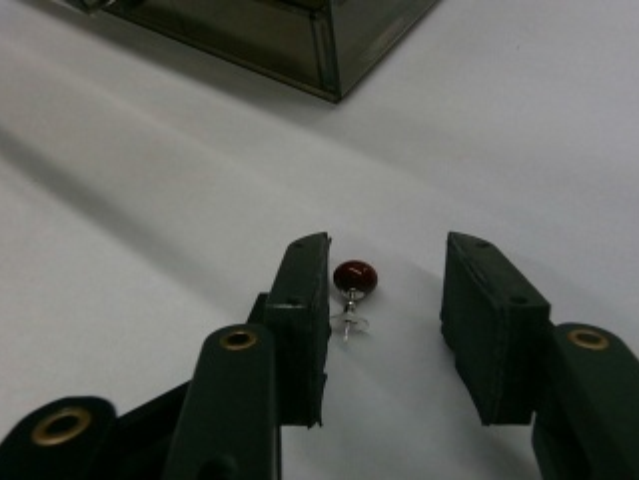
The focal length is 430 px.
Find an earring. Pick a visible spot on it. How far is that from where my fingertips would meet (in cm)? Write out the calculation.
Where the fingertips would meet: pixel (384, 273), depth ≈ 11.2 cm
Earring: pixel (356, 275), depth ≈ 11.1 cm
Forward = object depth - fingertip depth = 11.1 - 11.2 = -0.1 cm
Right of the fingertips ≈ -0.7 cm
Down from the fingertips ≈ 0.0 cm
Distance = √(forward² + right² + down²) = √((-0.1)² + (-0.7)² + 0.0²) = 0.7 cm
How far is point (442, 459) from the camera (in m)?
0.094
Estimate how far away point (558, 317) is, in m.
0.108
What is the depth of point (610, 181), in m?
0.129
